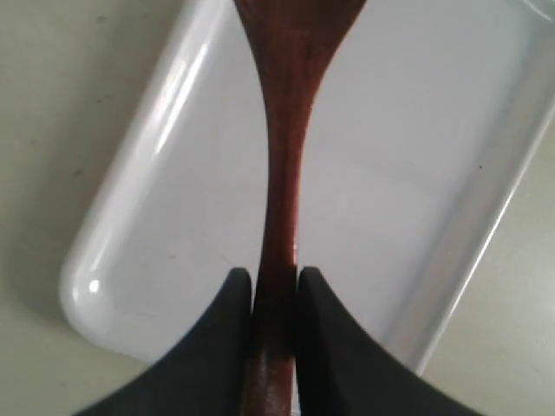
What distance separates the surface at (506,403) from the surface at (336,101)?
about 23.1 centimetres
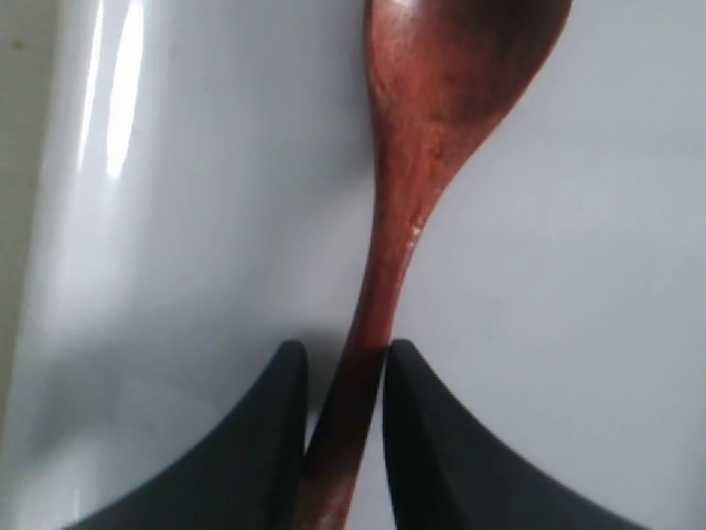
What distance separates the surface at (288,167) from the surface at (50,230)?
about 5.1 centimetres
